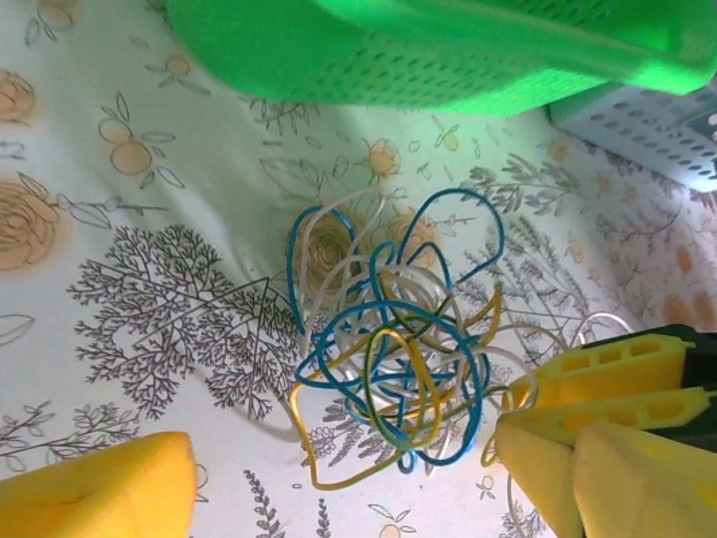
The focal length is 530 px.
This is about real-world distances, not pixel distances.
point (460, 12) to point (291, 61) dist	6.2 cm
point (670, 475) to point (576, 66) dist	12.7 cm
point (310, 355) to point (245, 187) dist	6.5 cm
